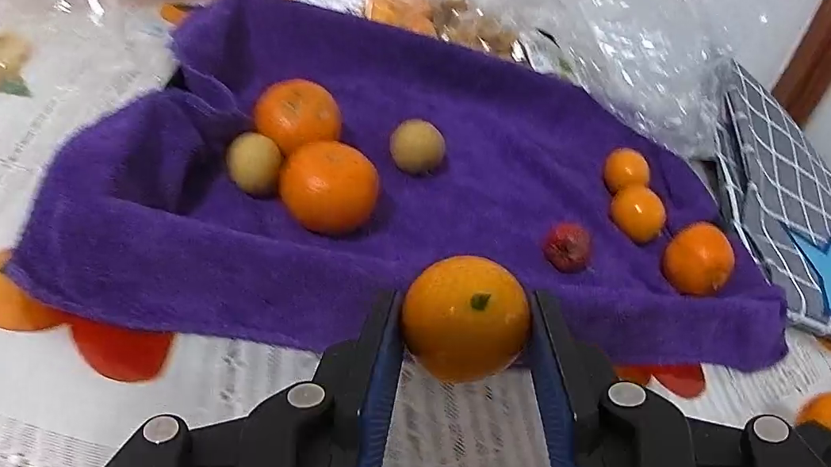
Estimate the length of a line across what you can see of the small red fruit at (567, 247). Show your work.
Real span ~ 2.4 cm
Opposite edges: (567, 223), (567, 272)
Apparent span = 272 - 223 = 49 px
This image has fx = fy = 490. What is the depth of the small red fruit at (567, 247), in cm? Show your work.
Depth = focal length * real span / apparent span = 490 * 2.4 / 49 = 24.0 cm
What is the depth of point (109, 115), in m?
0.149
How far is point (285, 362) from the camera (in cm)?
15.1
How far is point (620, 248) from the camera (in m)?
0.265
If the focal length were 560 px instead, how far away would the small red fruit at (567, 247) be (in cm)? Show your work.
Depth = focal length * real span / apparent span = 560 * 2.4 / 49 = 27.4 cm
